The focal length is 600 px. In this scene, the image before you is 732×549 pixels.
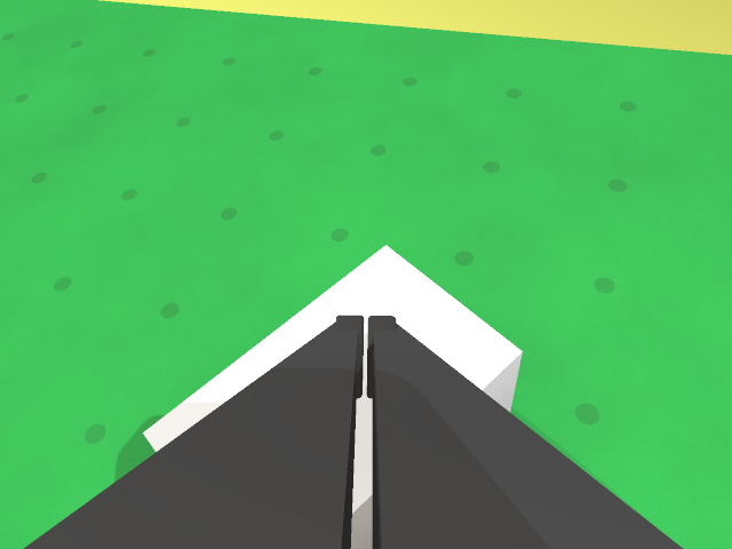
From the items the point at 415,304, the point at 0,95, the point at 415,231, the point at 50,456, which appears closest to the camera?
the point at 415,304

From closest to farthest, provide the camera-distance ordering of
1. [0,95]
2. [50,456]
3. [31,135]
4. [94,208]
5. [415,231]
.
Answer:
[50,456] < [415,231] < [94,208] < [31,135] < [0,95]

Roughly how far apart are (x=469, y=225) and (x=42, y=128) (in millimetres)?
207

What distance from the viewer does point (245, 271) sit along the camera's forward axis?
21.9cm

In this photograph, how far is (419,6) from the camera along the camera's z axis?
167.4cm

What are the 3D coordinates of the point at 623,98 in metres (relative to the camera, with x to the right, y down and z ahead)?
(0.108, -0.074, 0.253)

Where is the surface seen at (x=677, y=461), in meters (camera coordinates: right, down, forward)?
(0.084, 0.051, 0.163)

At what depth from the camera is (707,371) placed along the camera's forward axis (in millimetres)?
178

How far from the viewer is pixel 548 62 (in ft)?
0.897

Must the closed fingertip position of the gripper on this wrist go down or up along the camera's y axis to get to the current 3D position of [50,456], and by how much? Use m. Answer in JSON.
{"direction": "down", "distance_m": 0.040}

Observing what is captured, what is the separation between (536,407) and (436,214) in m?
0.082

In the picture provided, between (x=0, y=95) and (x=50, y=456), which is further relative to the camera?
(x=0, y=95)

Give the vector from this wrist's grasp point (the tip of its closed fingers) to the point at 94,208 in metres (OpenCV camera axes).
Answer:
(-0.111, -0.042, 0.109)

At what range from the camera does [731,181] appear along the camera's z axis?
0.220 metres

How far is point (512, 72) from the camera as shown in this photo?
10.70 inches

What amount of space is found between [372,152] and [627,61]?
12.3cm

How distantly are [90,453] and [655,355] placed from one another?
0.570 feet

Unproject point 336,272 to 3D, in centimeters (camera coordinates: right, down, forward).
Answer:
(-1.0, -0.1, 21.5)

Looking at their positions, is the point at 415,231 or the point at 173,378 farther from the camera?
the point at 415,231

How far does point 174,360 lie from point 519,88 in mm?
183

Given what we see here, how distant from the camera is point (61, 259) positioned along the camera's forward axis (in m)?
0.233

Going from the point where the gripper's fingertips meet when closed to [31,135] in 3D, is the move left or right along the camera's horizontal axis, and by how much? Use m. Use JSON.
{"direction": "left", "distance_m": 0.156}

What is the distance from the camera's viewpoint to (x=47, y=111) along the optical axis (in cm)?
29.3

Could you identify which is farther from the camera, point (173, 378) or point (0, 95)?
point (0, 95)

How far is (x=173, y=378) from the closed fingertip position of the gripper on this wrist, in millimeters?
87

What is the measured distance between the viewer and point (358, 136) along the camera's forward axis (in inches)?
10.12

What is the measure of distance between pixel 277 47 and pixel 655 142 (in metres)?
0.183
